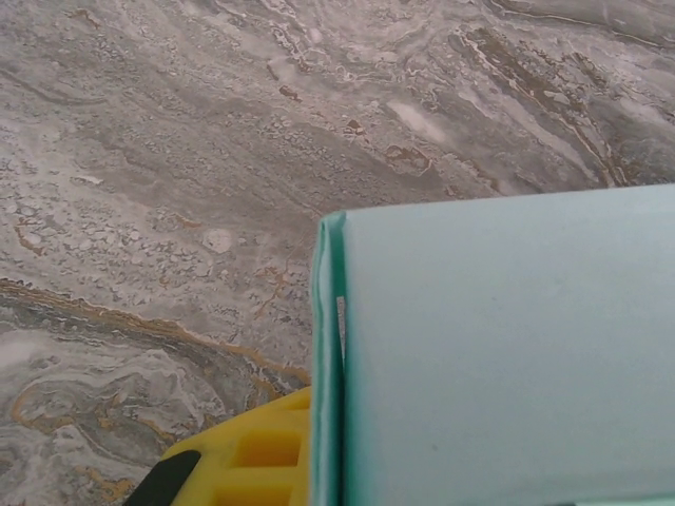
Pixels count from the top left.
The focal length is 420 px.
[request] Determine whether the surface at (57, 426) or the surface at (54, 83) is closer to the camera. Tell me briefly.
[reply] The surface at (57, 426), by the look of it.
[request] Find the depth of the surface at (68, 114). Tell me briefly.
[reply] Somewhere near 0.164 meters.
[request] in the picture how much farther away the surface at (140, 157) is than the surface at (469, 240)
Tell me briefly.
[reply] Estimated 0.090 meters.
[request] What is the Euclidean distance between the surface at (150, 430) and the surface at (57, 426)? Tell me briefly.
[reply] Estimated: 0.026 meters.
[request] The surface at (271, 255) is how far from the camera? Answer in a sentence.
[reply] It's roughly 0.159 meters from the lens.
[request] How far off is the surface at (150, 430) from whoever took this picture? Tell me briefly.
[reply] Roughly 0.126 meters.
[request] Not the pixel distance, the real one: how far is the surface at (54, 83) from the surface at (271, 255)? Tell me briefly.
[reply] Around 0.116 meters, point to point.
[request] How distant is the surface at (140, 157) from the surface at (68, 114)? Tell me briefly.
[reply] Close to 0.035 meters.
